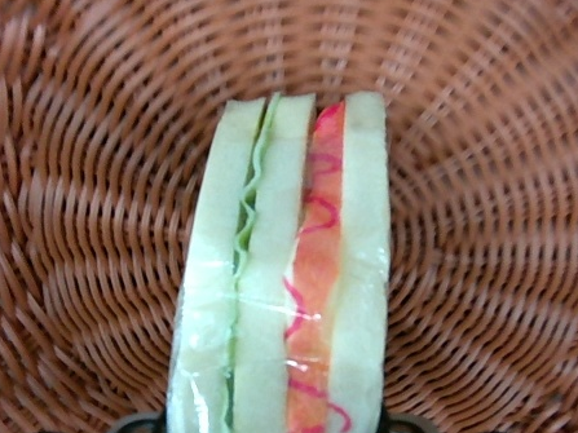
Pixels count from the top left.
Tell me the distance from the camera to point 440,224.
6.8 inches.
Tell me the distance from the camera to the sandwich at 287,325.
4.8 inches.
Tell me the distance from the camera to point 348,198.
5.3 inches.
